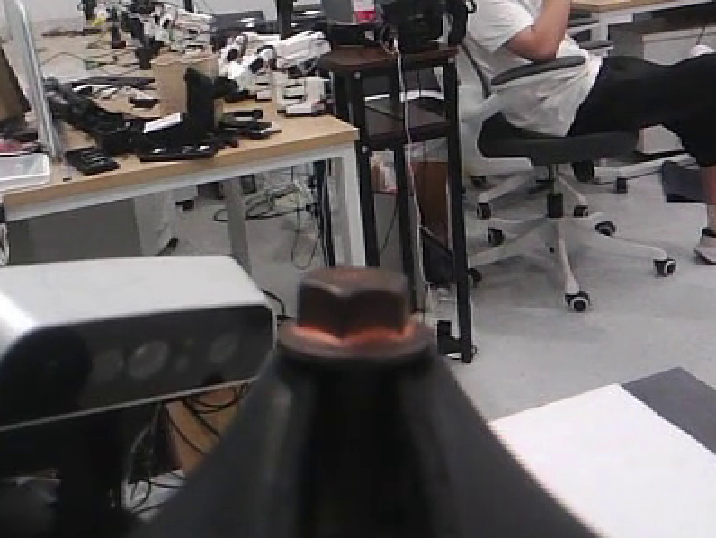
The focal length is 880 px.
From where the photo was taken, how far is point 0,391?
0.166 meters

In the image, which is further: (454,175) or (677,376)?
(454,175)

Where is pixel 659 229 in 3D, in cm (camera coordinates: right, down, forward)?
(105.1, -14.0, 310.5)

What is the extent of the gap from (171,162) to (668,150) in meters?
2.519

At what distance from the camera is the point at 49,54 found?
10.762 ft

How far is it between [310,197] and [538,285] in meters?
1.138

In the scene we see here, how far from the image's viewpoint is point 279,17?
207.1 centimetres

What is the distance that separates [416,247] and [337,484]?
2509 mm

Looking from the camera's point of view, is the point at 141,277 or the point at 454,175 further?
the point at 454,175

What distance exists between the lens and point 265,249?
10.702 ft

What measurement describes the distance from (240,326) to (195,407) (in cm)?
184.9

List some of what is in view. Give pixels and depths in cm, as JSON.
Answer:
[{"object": "copper bolt", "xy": [355, 304], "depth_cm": 11.0}]

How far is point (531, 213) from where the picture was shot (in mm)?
3097

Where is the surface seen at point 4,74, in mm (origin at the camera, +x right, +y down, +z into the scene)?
(-853, -468, 2098)

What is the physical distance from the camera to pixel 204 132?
183.4 cm

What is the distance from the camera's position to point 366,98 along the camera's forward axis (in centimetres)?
214.8

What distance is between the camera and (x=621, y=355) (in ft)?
7.711
